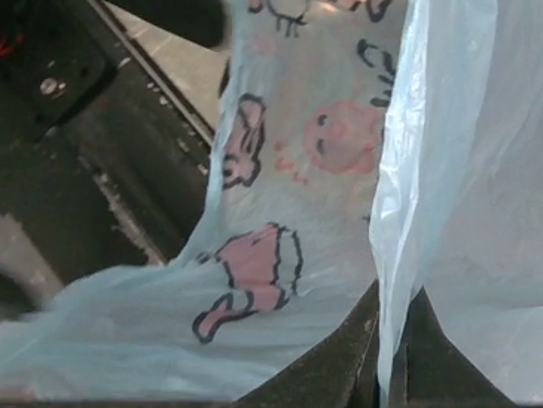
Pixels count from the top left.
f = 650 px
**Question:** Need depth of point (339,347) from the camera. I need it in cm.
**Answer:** 10.0

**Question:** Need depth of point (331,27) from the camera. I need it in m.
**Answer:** 0.312

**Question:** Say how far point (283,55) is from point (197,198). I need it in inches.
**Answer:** 4.4

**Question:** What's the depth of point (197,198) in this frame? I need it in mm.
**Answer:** 392

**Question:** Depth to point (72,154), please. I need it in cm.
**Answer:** 43.1

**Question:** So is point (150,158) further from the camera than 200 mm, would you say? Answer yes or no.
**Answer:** yes

